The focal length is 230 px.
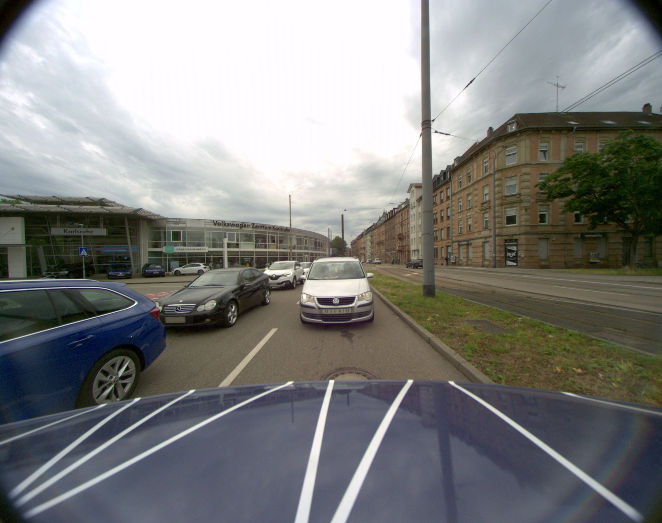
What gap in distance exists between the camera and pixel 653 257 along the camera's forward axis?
2616cm

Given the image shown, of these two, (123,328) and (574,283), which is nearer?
(123,328)

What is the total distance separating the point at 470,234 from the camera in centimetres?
3321

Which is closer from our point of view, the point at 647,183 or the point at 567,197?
the point at 647,183

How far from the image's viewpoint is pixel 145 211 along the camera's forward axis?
24.7m

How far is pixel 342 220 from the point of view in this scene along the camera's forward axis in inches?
2294

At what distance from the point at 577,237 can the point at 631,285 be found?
59.2 ft

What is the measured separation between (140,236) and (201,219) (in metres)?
7.22

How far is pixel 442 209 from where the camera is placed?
41536 millimetres

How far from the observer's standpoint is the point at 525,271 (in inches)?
912

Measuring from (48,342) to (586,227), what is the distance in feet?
129

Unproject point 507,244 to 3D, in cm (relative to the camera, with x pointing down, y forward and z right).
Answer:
(-230, 2699, 2035)

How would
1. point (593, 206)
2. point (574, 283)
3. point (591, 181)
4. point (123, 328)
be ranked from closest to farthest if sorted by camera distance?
point (123, 328) → point (574, 283) → point (591, 181) → point (593, 206)

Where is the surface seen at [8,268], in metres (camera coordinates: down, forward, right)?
(0.50, 27.05, -37.66)

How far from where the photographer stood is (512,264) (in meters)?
26.9

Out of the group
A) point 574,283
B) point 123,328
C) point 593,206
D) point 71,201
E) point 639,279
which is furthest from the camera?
point 71,201

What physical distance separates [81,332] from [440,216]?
46.5 meters

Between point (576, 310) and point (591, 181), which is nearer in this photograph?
point (576, 310)

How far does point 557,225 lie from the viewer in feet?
84.6

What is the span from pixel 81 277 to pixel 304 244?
29.1m

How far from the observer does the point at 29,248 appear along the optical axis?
24.2 m

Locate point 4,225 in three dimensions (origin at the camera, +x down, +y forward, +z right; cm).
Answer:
(-387, 2332, -3287)

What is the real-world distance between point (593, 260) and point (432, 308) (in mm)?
31911
